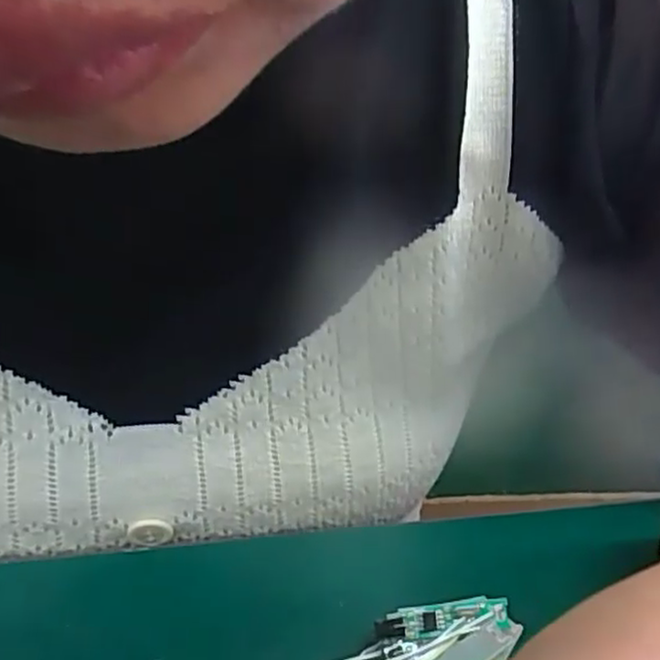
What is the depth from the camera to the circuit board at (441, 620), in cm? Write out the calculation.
Edge pixels: (375, 628), (507, 609)
Physical size across the view ≈ 3.7 cm
Apparent size = √((507 − 375)² + (628 − 609)²) = 133 px
Focal length ≈ 680 px
Distance from the camera = focal length × physical size ÷ apparent size = 680 × 3.7 ÷ 133 = 18.9 cm
